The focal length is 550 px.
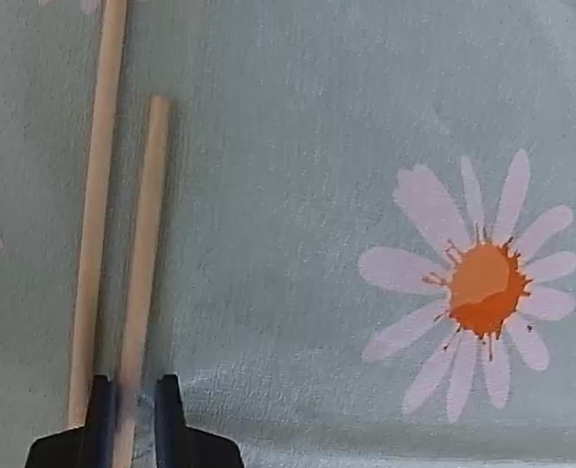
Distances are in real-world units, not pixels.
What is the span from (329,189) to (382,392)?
5.1cm

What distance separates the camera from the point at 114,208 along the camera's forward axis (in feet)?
0.39

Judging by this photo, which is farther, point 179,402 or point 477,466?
point 477,466

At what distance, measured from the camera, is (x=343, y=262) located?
12.8 cm

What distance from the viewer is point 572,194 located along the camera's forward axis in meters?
0.14

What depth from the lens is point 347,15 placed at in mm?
124

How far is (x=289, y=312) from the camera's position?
0.13 meters

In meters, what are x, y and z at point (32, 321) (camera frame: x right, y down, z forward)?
(-0.061, 0.021, 0.119)

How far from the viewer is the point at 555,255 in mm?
135

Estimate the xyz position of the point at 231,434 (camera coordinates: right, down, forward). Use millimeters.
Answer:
(-12, 49, 127)

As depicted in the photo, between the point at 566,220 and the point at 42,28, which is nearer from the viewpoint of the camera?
the point at 42,28

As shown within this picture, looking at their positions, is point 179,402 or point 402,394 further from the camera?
point 402,394

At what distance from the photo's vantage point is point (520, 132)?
13.2 cm

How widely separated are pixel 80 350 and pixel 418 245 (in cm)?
8.5

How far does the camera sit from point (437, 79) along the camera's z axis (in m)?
0.13

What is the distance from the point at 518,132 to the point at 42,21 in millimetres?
122

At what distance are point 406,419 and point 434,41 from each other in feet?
0.31

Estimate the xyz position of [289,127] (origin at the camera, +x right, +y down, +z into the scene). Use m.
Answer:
(0.001, -0.024, 0.124)

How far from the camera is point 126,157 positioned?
0.12 meters

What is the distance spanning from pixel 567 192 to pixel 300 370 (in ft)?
0.28

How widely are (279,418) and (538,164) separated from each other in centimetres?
9.3
